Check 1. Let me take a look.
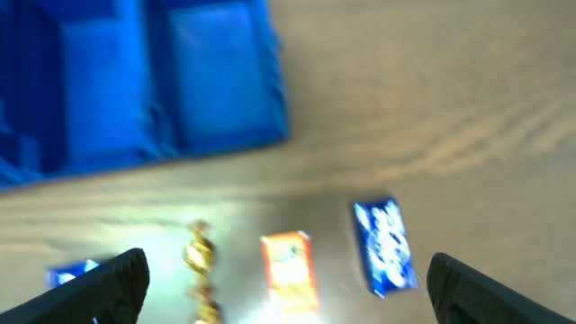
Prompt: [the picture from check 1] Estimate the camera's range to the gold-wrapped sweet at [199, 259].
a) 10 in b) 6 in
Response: a

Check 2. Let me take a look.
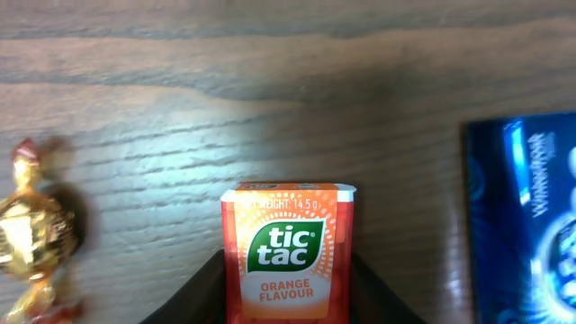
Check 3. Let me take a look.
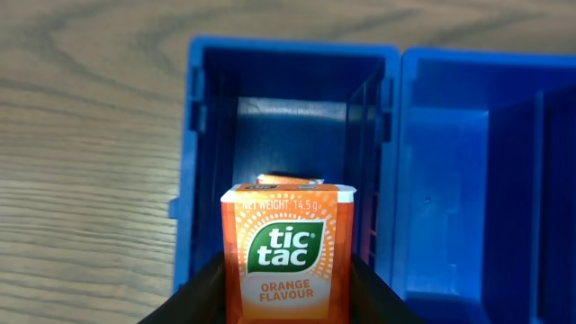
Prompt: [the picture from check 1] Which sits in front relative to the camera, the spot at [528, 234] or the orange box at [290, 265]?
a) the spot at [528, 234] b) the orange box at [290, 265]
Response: b

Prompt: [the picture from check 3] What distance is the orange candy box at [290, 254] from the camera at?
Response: 3 in

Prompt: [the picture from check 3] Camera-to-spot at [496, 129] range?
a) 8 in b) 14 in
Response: a

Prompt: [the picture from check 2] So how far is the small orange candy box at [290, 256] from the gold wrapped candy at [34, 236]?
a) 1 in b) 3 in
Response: b

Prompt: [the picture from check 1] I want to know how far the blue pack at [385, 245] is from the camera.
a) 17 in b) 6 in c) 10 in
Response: c

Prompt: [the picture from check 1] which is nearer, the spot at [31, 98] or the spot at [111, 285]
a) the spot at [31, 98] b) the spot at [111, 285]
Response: b

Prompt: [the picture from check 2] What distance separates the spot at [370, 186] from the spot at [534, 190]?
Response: 2 in

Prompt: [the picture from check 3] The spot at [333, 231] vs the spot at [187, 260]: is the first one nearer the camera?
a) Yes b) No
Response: a

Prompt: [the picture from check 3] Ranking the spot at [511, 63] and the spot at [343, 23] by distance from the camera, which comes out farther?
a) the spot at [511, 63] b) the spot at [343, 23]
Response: b

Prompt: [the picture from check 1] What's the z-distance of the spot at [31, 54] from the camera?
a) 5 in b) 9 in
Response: b

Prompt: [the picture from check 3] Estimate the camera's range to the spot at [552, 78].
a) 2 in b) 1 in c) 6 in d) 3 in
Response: c

